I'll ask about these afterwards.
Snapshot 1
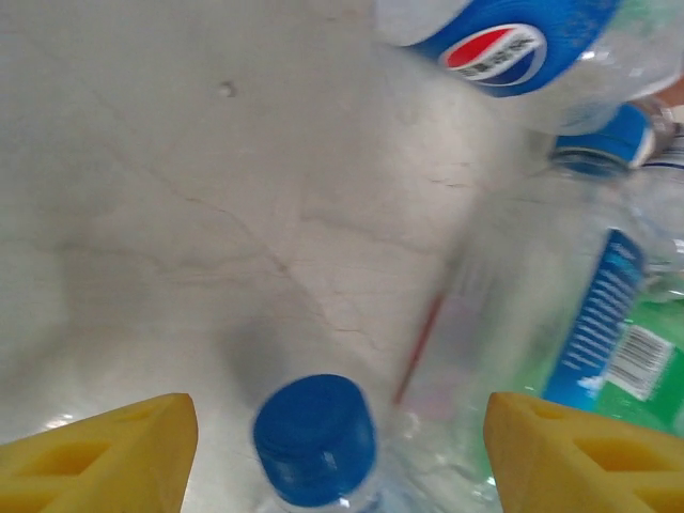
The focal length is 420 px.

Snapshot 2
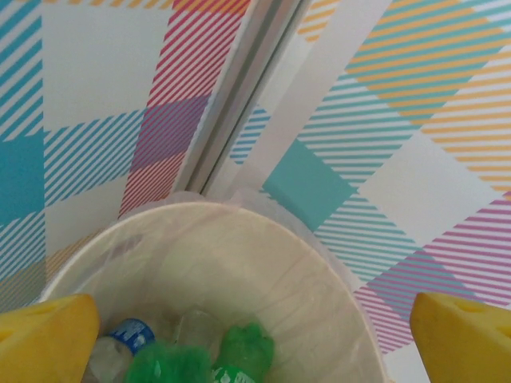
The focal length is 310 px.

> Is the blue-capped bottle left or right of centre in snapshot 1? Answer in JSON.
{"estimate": "right"}
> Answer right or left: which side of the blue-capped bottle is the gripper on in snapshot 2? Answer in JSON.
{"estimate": "right"}
